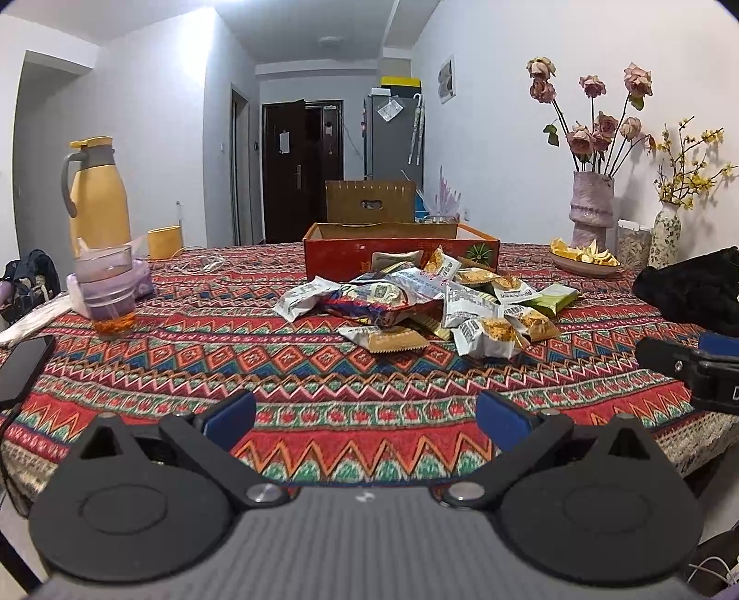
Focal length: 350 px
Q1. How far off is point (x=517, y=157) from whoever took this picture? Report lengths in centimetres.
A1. 140.1cm

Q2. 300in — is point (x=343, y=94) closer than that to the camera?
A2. yes

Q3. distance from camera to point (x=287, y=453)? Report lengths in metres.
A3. 0.203m

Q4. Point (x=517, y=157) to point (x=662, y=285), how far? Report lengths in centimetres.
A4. 119.8cm

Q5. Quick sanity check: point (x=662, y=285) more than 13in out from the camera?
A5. yes

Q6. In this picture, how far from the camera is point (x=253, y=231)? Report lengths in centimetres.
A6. 434.8cm

